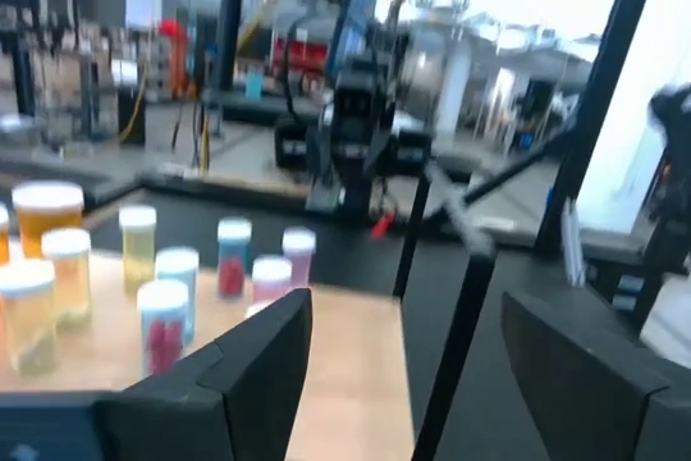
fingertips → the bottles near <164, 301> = 17.6 cm
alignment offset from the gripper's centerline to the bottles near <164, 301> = left by 12.6 cm; down by 5.9 cm
